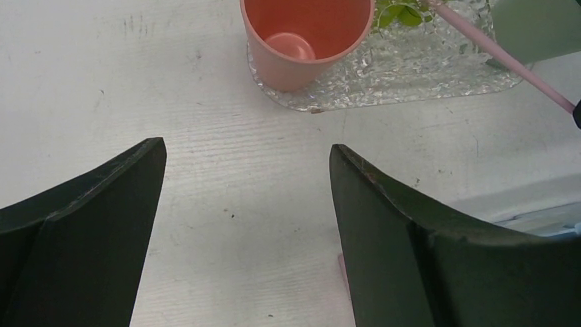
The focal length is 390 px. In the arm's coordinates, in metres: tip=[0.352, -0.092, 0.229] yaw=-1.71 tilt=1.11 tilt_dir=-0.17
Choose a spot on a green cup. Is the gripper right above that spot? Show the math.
Green cup: at (537, 16)
Spot straight below the gripper: (241, 177)
Offset right in the image ≈ 0.221 m
Offset up in the image ≈ 0.118 m
Image right, in the arm's axes = (cos(yaw), sin(yaw)) = (cos(-1.71), sin(-1.71)) = (-0.139, -0.990)
Image up, in the arm's axes = (-sin(yaw), cos(yaw)) = (0.990, -0.139)
Move = offset right × image right + offset up × image up = 0.221 × (-0.139, -0.990) + 0.118 × (0.990, -0.139) = (0.086, -0.235) m
Target = tip + move = (0.352, -0.092) + (0.086, -0.235) = (0.438, -0.327) m
Distance to move = √(0.086² + (-0.235)²) = 0.250 m
Lined up (within 0.02 m)? 0.250 ≥ 0.02, so no
